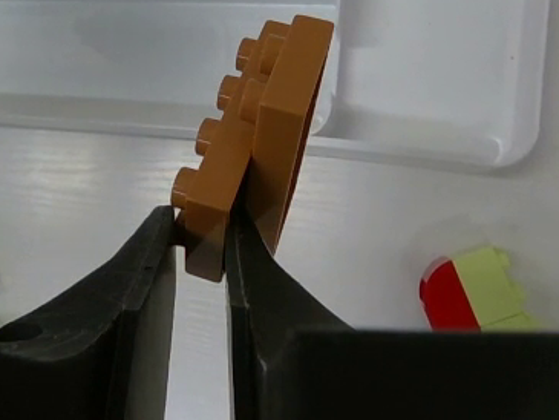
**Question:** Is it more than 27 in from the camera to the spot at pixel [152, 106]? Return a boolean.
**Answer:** False

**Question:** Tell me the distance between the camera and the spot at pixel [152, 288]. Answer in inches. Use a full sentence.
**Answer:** In camera coordinates, the spot at pixel [152, 288] has a depth of 3.8 in.

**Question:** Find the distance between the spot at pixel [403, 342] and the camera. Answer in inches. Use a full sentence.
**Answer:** The estimated depth of the spot at pixel [403, 342] from the camera is 1.4 in.

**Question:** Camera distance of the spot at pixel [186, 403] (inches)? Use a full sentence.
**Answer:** From the viewpoint of this photo, the spot at pixel [186, 403] is 13.3 in away.

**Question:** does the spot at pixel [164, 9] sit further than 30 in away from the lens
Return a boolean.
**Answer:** False

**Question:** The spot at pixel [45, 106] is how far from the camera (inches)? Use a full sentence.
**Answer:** The scene depth at the spot at pixel [45, 106] is 13.8 in.

